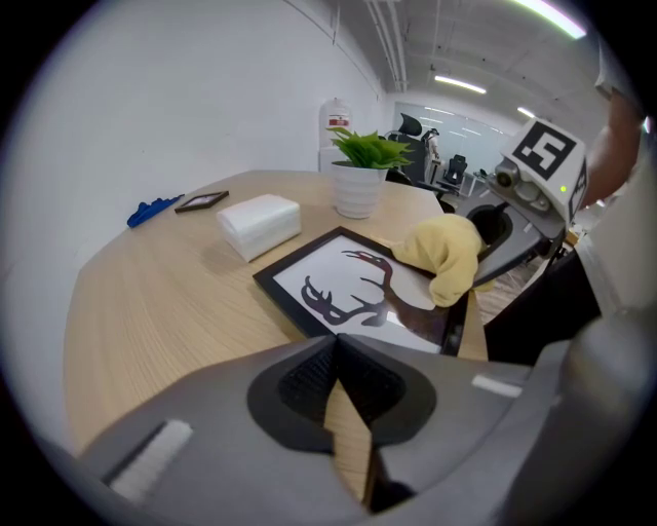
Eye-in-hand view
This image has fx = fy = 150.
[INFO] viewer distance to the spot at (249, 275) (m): 0.176
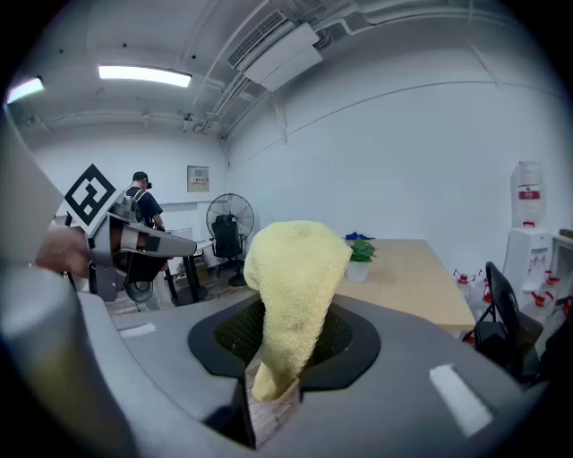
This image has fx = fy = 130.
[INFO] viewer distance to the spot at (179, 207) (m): 2.314
